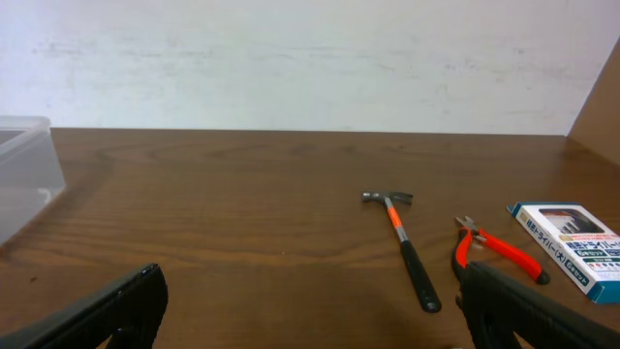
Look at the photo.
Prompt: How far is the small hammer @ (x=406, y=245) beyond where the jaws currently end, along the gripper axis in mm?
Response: For the fingertips to be even with the small hammer @ (x=406, y=245), the arm must advance 204 millimetres.

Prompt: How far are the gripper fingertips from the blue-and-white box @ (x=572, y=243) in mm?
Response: Measured from the fingertips, the blue-and-white box @ (x=572, y=243) is 367 millimetres away.

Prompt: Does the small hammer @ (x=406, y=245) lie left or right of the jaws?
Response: The lateral correction needed for the small hammer @ (x=406, y=245) is to the right.

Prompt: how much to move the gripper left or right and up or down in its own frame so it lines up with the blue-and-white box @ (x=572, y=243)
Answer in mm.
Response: To center the blue-and-white box @ (x=572, y=243) on the tool axis, the gripper moves 279 millimetres right and 133 millimetres down.

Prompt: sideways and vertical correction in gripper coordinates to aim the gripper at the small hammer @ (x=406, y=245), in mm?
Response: Aligning the claw with the small hammer @ (x=406, y=245) in the gripper's frame takes 106 millimetres right and 140 millimetres down.

